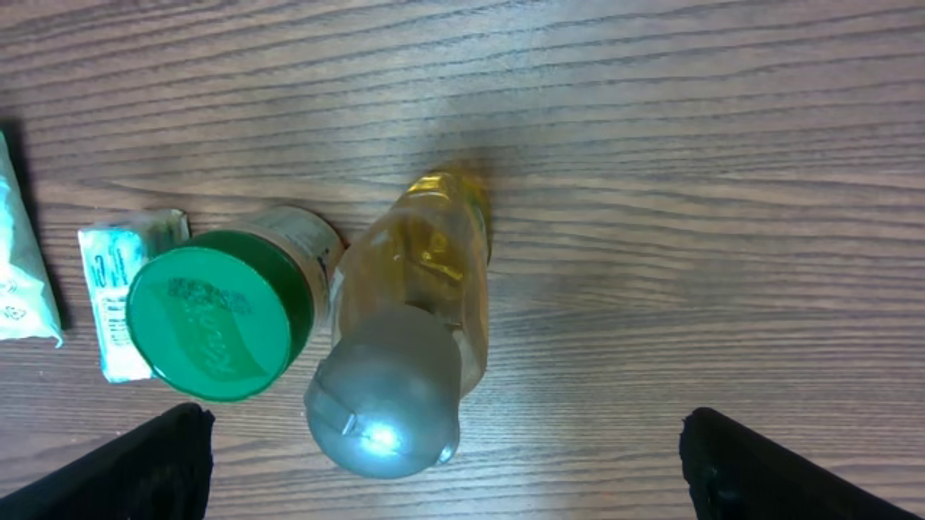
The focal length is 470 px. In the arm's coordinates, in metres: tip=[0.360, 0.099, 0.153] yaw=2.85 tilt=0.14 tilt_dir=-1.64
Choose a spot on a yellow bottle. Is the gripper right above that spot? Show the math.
Yellow bottle: at (414, 318)
Spot straight below the gripper: (457, 429)
Offset right in the image ≈ -0.010 m
Offset up in the image ≈ 0.017 m
Image right, in the arm's axes = (cos(yaw), sin(yaw)) = (cos(2.85), sin(2.85)) = (-0.958, 0.287)
Image up, in the arm's axes = (-sin(yaw), cos(yaw)) = (-0.287, -0.958)
Move = offset right * image right + offset up * image up = -0.010 * (-0.958, 0.287) + 0.017 * (-0.287, -0.958) = (0.005, -0.019) m
New position = tip + move = (0.360, 0.099) + (0.005, -0.019) = (0.365, 0.080) m
Distance to move = sqrt(0.005^2 + (-0.019)^2) = 0.01965 m
Lined up (within 0.02 m)? 0.01965 < 0.02, so yes
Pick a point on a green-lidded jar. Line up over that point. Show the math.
Green-lidded jar: at (218, 318)
Spot straight below the gripper: (457, 429)
Offset right in the image ≈ -0.093 m
Offset up in the image ≈ -0.013 m (measured in the arm's xy plane; from this camera angle, the point appears above the landing spot)
Image right, in the arm's axes = (cos(yaw), sin(yaw)) = (cos(2.85), sin(2.85)) = (-0.958, 0.287)
Image up, in the arm's axes = (-sin(yaw), cos(yaw)) = (-0.287, -0.958)
Move = offset right * image right + offset up * image up = -0.093 * (-0.958, 0.287) + (-0.013) * (-0.287, -0.958) = (0.093, -0.014) m
New position = tip + move = (0.360, 0.099) + (0.093, -0.014) = (0.453, 0.085) m
Distance to move = sqrt(0.093^2 + (-0.014)^2) = 0.094 m
Lined up before the move (within 0.02 m)? 0.094 >= 0.02, so no
